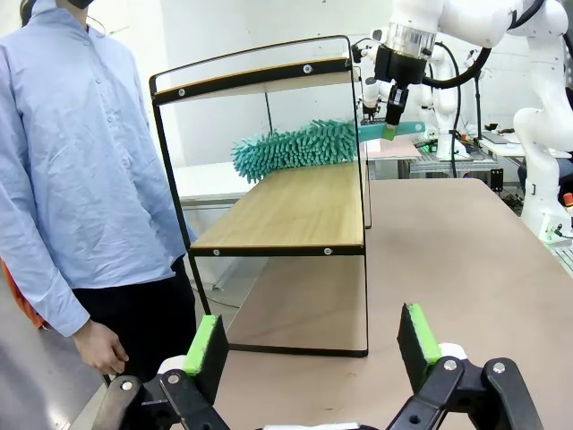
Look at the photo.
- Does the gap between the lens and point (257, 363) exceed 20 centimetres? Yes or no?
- yes
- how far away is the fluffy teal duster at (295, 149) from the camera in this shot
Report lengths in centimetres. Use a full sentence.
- The fluffy teal duster at (295, 149) is at a depth of 68.9 centimetres.
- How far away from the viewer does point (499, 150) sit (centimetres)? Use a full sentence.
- Point (499, 150) lies at roughly 171.7 centimetres from the camera.
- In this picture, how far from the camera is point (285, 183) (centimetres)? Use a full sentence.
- Point (285, 183) sits 58.0 centimetres from the camera.
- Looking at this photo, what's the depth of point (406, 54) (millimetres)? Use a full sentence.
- Relative to the camera, point (406, 54) sits at a depth of 476 millimetres.
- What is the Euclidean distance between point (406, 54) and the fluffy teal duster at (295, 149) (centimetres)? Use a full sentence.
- The Euclidean distance from point (406, 54) to the fluffy teal duster at (295, 149) measures 31.0 centimetres.
